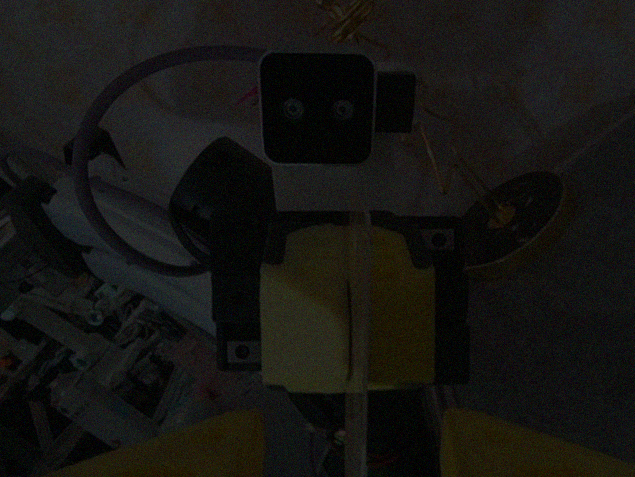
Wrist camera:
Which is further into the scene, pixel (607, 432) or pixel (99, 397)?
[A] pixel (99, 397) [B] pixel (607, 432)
A
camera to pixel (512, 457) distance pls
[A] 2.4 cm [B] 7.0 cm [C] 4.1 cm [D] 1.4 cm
B
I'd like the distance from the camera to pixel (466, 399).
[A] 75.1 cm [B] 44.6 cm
B
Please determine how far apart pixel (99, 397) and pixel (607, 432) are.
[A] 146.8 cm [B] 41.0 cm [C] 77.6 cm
C
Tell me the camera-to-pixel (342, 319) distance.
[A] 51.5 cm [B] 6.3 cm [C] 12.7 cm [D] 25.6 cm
C
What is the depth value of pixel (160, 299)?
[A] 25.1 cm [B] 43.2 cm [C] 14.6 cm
B
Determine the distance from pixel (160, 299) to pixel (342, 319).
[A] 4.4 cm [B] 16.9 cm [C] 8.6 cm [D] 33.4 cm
D
